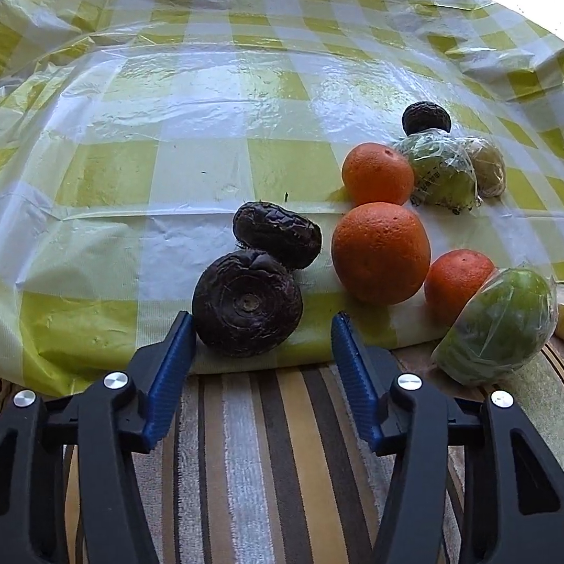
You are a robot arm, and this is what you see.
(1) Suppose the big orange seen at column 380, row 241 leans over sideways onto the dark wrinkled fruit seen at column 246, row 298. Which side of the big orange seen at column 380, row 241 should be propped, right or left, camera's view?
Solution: Left
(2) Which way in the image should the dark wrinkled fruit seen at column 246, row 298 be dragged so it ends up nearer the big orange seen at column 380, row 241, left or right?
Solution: Right
